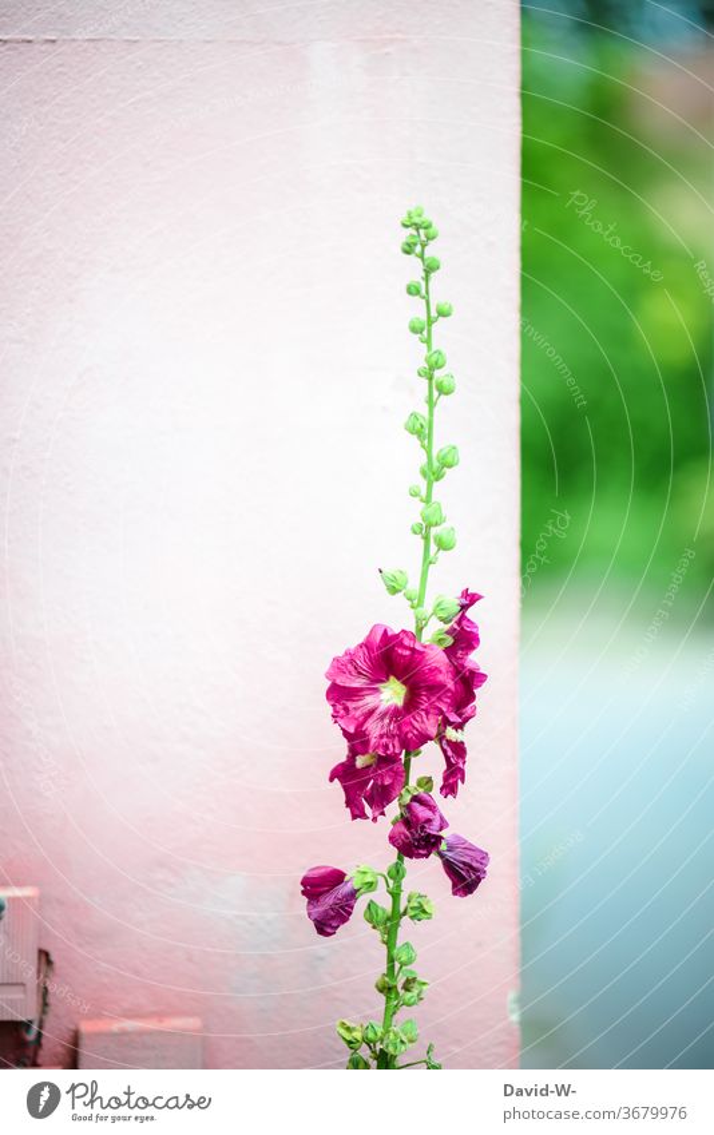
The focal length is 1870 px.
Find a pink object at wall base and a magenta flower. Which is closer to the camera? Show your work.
Pink object at wall base: at (141, 1043), depth ≈ 169.9 cm
Magenta flower: at (391, 691), depth ≈ 150.5 cm
Comparison: 150.5 < 169.9
Answer: magenta flower
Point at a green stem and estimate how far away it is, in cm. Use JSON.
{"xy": [423, 596], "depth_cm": 153.2}
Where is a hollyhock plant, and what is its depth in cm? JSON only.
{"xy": [403, 721], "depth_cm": 148.9}
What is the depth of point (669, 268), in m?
1.776
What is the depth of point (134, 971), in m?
1.717
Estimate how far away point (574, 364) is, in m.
1.764
